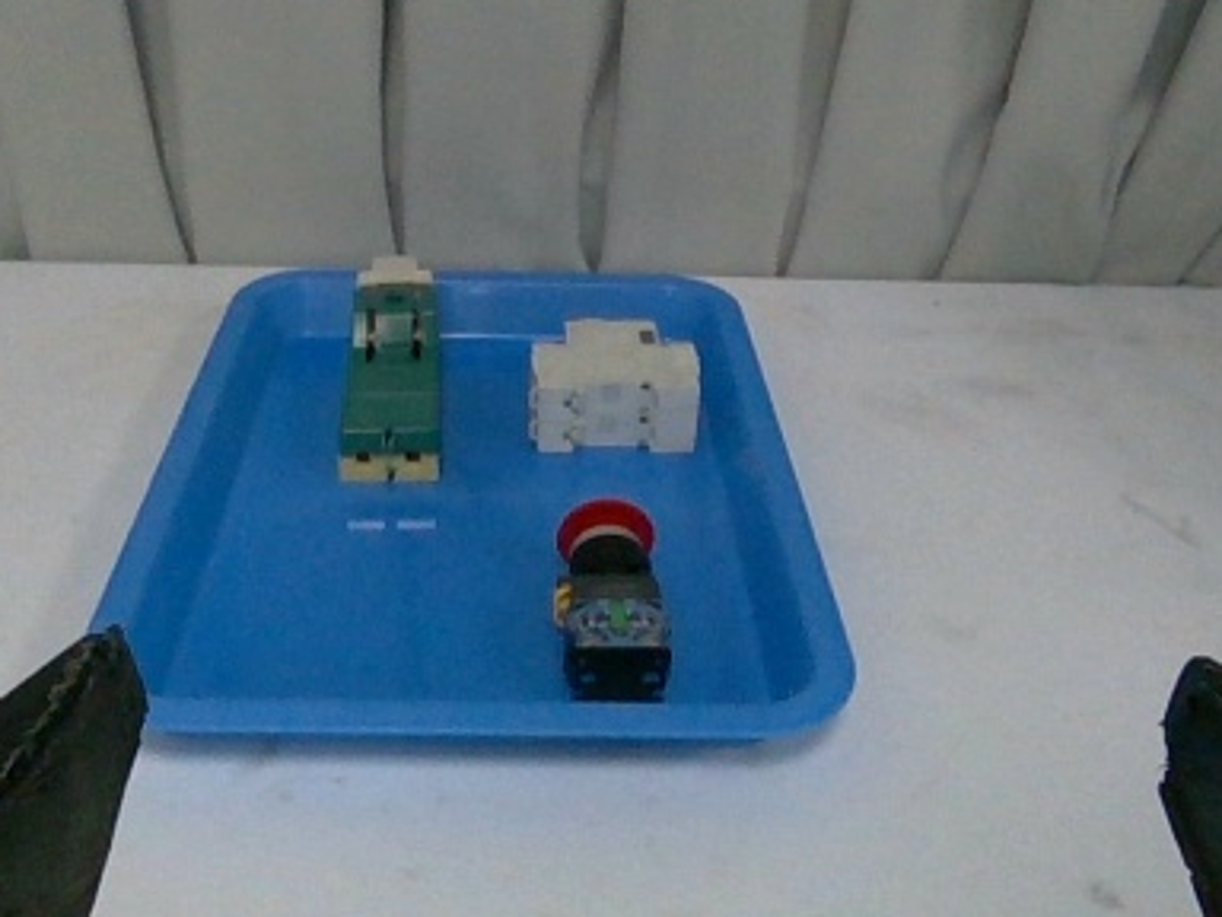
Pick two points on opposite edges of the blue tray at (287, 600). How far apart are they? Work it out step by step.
Actual span: about 25.7 cm
Opposite edges: (143, 501), (802, 510)
Span in the image = sqrt((802 - 143)^2 + (510 - 501)^2) = 659 px
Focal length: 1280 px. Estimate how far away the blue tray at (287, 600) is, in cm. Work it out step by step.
Depth = focal length * actual span / span in the image = 1280 * 25.7 / 659 = 49.9 cm
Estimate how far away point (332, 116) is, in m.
0.681
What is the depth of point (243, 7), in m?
0.645
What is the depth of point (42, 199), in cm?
71.0
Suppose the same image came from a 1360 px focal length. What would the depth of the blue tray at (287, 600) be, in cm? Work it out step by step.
Depth = focal length * actual span / span in the image = 1360 * 25.7 / 659 = 53.0 cm
